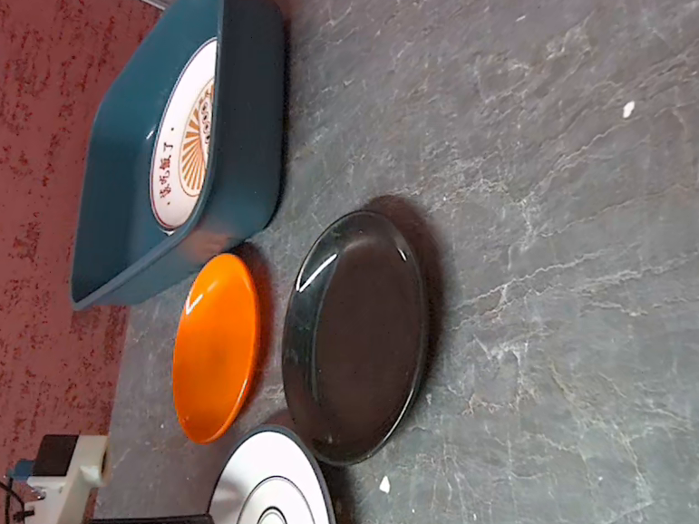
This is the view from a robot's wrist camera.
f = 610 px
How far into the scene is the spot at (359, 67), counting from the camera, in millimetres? 469
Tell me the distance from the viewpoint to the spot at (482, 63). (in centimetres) 35.9
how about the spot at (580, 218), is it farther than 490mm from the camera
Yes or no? no
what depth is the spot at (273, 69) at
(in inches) 21.3
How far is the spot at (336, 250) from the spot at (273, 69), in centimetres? 18.7
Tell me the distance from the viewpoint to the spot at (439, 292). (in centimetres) 35.6
